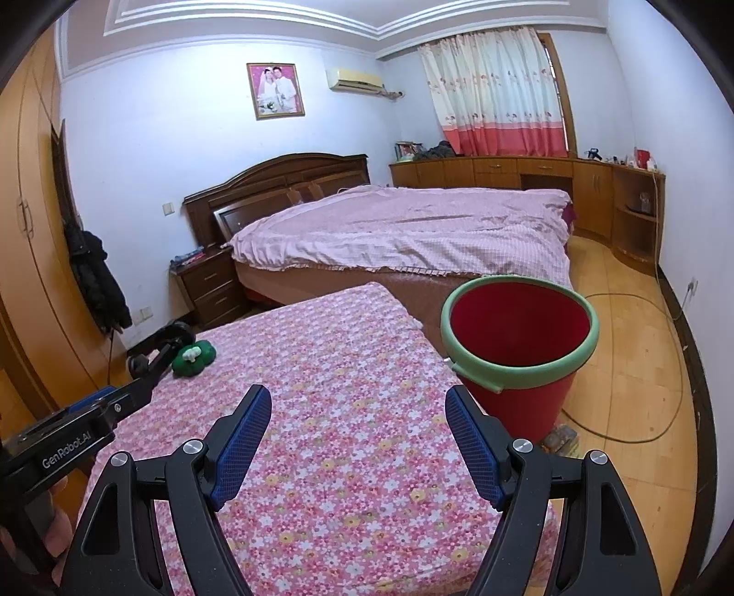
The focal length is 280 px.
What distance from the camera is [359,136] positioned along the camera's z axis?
2.891 metres

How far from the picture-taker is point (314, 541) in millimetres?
180

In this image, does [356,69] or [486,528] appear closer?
[486,528]

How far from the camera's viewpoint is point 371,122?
9.739ft

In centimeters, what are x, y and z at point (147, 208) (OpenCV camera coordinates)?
(-157.0, -77.4, 154.9)

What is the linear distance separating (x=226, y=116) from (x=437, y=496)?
269.4 centimetres

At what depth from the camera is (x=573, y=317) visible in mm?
371

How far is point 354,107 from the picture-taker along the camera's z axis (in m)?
2.723

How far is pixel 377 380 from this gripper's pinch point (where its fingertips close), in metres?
0.226

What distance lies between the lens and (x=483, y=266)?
0.777 m

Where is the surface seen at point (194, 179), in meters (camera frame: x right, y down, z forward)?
(-1.307, -1.051, 1.766)

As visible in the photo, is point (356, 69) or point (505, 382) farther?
point (356, 69)

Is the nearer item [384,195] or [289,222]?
[289,222]

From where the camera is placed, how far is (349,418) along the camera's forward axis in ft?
0.993

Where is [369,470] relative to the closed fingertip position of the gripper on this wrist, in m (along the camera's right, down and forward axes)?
(0.007, 0.112, 0.110)

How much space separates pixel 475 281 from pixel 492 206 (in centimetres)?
116.2

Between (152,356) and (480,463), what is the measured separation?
2.297 feet

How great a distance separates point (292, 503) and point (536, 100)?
143.00 inches

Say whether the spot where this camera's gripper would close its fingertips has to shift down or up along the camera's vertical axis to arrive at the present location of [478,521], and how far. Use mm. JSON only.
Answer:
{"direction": "down", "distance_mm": 130}

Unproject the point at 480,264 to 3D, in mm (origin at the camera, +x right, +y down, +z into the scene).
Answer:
(357, -148, 787)

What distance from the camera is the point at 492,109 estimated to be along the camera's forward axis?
233.0cm

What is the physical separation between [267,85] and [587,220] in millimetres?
3307

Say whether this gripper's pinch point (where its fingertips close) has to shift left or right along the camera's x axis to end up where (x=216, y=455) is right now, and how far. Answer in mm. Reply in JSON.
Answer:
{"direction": "left", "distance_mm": 44}

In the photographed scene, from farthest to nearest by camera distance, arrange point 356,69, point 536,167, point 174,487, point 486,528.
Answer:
point 356,69 → point 536,167 → point 486,528 → point 174,487

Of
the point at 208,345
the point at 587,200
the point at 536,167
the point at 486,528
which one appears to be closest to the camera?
the point at 486,528

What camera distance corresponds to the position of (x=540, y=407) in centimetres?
32.6

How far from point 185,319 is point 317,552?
2.253m
